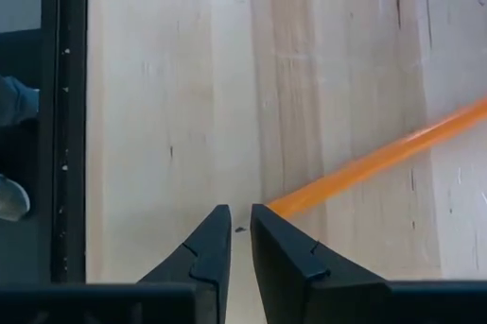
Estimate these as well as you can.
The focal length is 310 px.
Q: How far ahead of the fingertips, along the approach axis, is the orange pencil? No need to be exact.
A: 29 millimeters
Q: Tell me whether the hand should shift up or down, as the wrist camera sees it, to point at the orange pencil.
A: up
Q: Is the orange pencil on the left or right of the gripper as seen in the photo?
A: right
